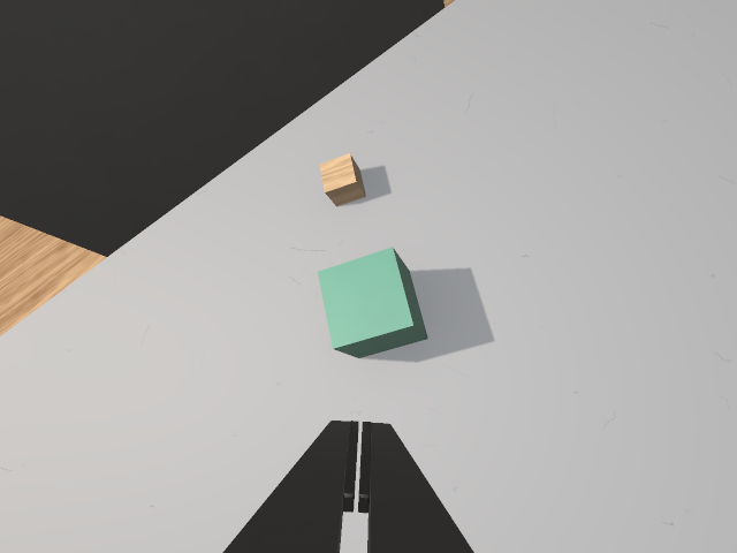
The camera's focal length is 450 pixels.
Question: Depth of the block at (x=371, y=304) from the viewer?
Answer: 26.8 centimeters

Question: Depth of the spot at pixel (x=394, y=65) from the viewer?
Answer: 37.5 centimeters

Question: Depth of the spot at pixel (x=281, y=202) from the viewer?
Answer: 36.9 centimeters

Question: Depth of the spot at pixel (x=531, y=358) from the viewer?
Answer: 28.1 centimeters

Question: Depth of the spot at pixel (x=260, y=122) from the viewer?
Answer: 78.5 centimeters

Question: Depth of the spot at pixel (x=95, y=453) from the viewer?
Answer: 35.4 centimeters

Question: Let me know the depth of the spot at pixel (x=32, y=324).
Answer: 41.1 centimeters

